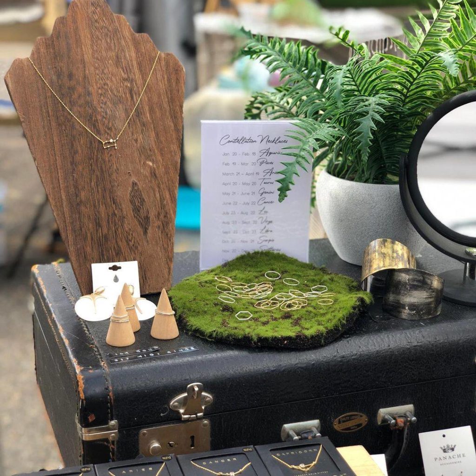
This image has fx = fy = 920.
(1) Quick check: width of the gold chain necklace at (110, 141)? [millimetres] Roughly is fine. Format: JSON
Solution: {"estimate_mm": 132}
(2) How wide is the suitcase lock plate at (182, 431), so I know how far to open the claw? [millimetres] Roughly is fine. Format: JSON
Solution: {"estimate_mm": 64}
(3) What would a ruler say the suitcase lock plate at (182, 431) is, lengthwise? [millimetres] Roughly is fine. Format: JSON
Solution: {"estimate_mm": 96}
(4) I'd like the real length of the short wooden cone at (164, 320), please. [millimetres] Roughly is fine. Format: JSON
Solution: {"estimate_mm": 57}
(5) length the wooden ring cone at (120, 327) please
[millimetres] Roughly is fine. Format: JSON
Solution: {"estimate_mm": 56}
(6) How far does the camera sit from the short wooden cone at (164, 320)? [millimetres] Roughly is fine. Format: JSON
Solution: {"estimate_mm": 1034}
